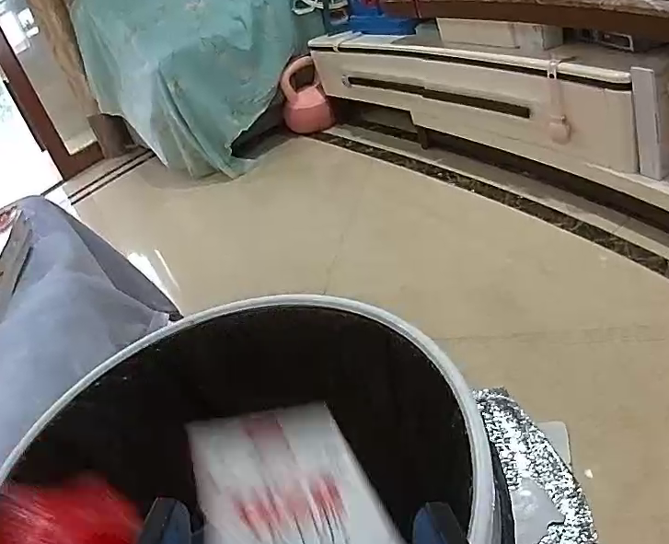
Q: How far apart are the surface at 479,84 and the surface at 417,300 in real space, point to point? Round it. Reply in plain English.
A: Looks like 51 cm.
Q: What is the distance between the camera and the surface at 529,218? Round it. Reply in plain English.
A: Roughly 112 cm.
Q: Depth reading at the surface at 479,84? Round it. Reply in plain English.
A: I'd say 117 cm.
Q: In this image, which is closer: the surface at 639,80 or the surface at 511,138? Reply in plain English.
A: I'd say the surface at 639,80.
